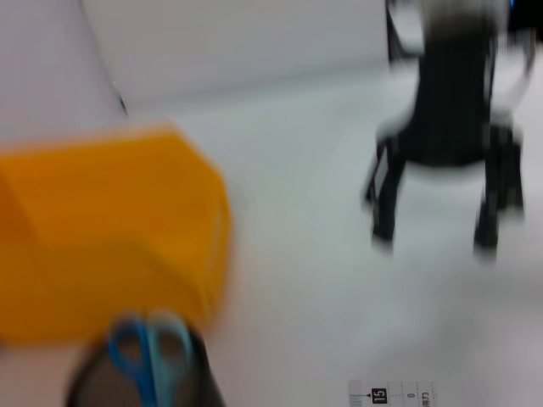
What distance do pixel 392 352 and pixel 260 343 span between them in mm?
88

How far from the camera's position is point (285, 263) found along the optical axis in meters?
0.403

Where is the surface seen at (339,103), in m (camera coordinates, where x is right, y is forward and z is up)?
(0.077, 0.535, 0.106)

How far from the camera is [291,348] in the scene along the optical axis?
352mm

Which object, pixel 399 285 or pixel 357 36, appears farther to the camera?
pixel 357 36

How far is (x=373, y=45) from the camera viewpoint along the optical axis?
60.2 centimetres

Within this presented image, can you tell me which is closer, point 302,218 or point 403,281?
point 403,281

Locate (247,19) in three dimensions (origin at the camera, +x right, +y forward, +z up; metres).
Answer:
(-0.022, 0.633, 0.228)

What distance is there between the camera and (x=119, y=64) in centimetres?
66.3

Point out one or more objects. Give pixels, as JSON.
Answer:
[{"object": "clear ruler", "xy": [391, 393]}]

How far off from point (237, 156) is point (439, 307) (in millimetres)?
241

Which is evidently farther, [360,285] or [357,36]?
[357,36]

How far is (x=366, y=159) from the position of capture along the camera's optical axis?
46.9 centimetres

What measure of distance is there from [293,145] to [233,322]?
198 millimetres

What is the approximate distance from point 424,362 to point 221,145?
0.289 metres

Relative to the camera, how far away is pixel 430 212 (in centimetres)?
41.3

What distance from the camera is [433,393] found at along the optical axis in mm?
314

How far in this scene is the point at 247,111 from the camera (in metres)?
0.558
